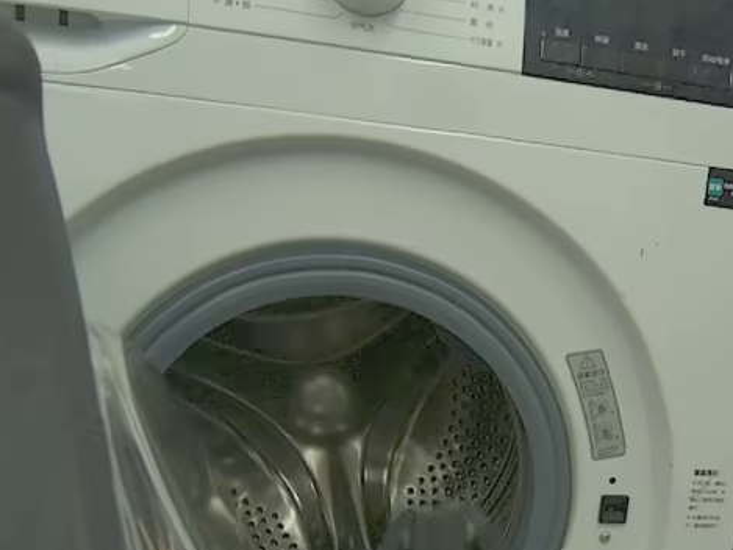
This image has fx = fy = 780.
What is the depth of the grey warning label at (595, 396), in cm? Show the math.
Physical size ≈ 7.7 cm
Opposite edges: (584, 351), (611, 457)
Size in the image = √((611 − 584)² + (457 − 351)²) = 109 px
Distance = focal length × physical size / size in the image = 780 × 7.7 / 109 = 55.1 cm
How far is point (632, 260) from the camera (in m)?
0.482
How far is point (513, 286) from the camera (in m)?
0.487
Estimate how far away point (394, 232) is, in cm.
46.3
